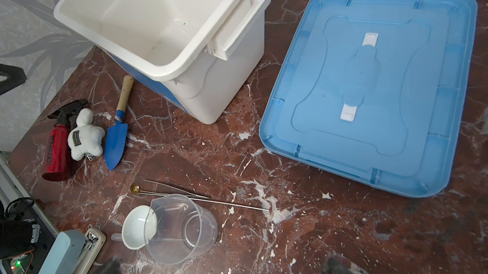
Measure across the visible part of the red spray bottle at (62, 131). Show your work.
Actual size ≈ 18.2 cm
Opposite edges: (52, 181), (68, 103)
Size in pixels = sqrt((68 - 52)^2 + (181 - 103)^2) = 80 px
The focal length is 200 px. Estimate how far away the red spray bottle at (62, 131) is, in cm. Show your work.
Depth = focal length * actual size / size in pixels = 200 * 18.2 / 80 = 45.5 cm
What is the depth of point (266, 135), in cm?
34.5
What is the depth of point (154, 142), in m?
0.41
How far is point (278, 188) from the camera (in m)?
0.32
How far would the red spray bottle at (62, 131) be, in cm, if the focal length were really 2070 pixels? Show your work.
Depth = focal length * actual size / size in pixels = 2070 * 18.2 / 80 = 470.9 cm
